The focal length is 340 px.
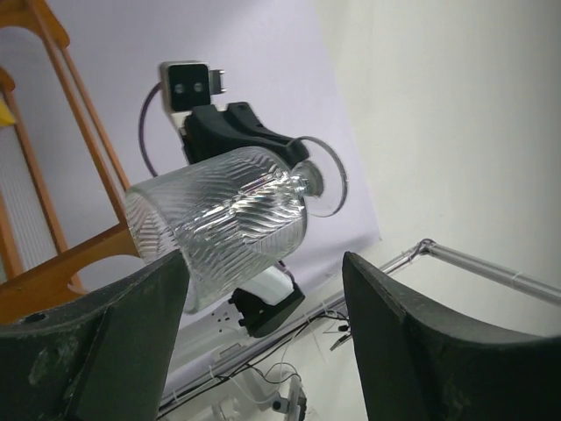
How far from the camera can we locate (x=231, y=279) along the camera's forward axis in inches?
7.21

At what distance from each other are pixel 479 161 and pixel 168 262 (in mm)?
1373

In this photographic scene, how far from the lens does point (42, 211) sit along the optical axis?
543mm

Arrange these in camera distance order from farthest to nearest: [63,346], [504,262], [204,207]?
[504,262] > [204,207] > [63,346]

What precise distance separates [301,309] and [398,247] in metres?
0.41

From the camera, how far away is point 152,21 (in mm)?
764

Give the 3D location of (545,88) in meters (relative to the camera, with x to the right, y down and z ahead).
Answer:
(1.014, -0.475, 1.293)

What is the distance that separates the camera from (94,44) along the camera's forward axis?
73.6 cm

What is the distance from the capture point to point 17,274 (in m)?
0.38

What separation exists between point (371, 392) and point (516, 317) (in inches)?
66.21

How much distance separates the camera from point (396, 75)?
1.05 m

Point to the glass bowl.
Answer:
[220,224]

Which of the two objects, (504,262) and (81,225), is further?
(504,262)

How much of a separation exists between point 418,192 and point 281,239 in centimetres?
108.0

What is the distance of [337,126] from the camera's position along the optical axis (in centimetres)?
99.1

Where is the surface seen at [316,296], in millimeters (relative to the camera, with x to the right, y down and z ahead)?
(115, 263, 1085)

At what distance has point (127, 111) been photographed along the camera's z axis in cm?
77.6

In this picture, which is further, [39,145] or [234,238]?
[39,145]
